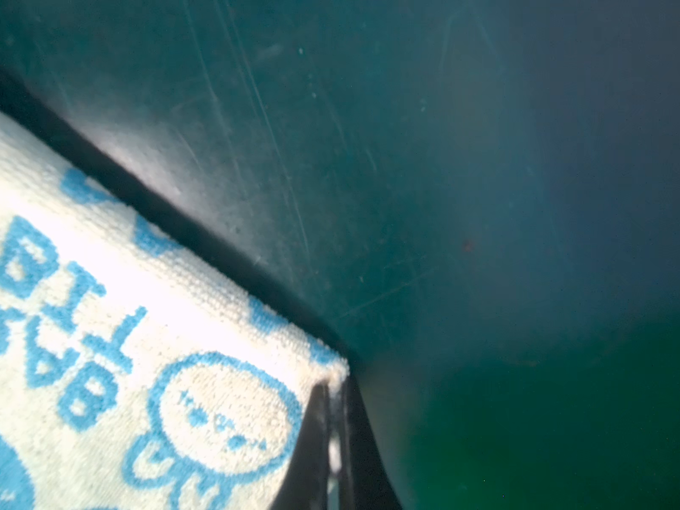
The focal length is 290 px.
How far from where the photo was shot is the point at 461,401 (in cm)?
10.5

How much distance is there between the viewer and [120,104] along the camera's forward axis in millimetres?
76

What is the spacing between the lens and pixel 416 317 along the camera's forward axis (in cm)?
9.6

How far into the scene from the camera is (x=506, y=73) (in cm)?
7.8

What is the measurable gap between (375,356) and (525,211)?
6.3cm

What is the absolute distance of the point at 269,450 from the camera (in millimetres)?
95

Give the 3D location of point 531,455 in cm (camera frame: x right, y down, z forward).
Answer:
(6.8, 6.7, 11.2)

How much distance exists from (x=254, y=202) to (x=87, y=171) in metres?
0.052

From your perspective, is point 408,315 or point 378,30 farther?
point 408,315

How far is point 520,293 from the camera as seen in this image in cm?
9.5

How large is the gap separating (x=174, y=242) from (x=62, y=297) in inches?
1.35

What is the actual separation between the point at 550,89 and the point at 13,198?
0.491 feet

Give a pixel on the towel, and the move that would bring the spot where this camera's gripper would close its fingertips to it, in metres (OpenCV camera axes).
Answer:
[87,330], offset (-0.068, -0.023, -0.015)

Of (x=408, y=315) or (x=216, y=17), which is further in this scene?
(x=408, y=315)

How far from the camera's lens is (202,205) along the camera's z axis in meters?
0.084

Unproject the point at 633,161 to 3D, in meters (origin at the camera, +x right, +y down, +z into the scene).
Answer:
(0.083, -0.025, 0.085)

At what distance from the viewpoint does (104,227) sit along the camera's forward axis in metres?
0.076
